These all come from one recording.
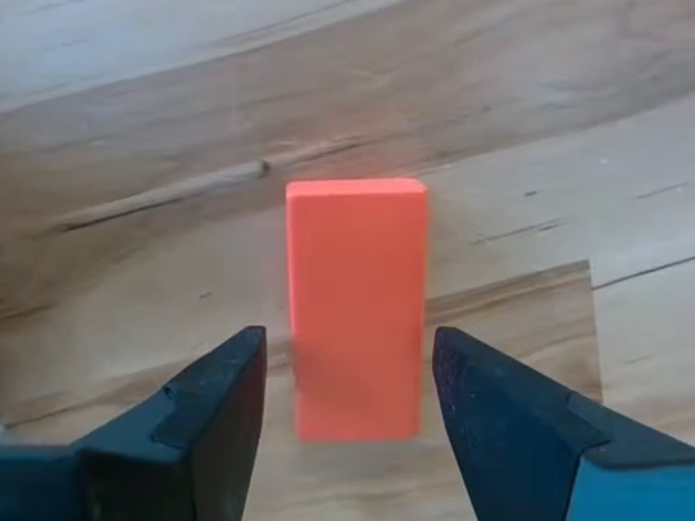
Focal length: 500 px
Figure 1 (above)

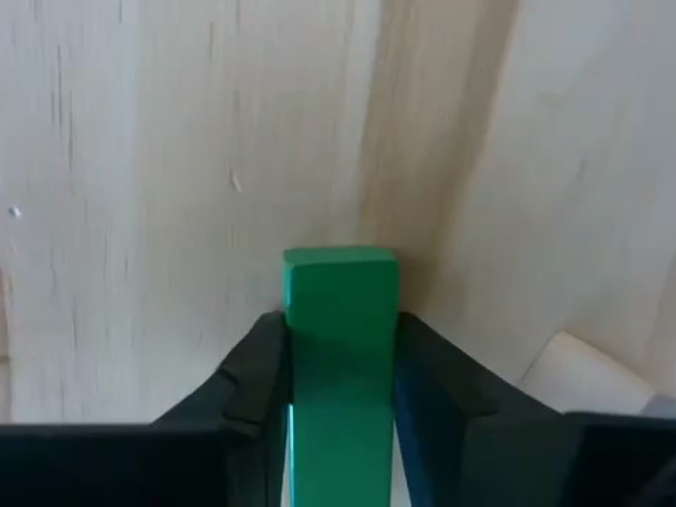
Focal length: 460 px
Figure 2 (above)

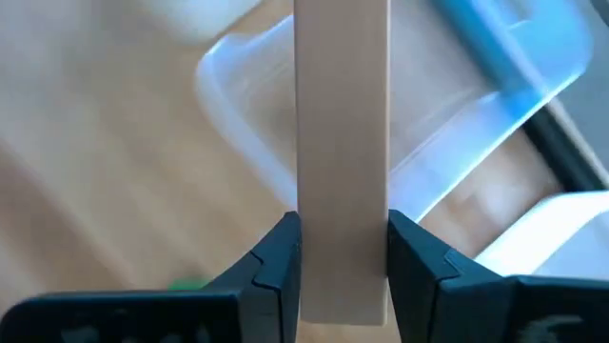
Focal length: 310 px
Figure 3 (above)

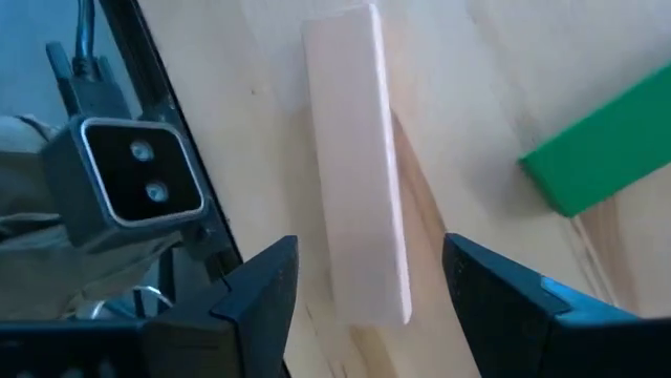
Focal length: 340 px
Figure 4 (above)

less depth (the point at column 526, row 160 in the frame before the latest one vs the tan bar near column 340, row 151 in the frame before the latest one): the tan bar near column 340, row 151 in the frame before the latest one
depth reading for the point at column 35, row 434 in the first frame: 12.5 cm
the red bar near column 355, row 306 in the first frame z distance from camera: 10.6 cm
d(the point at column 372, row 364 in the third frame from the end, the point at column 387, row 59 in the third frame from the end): 6.5 cm
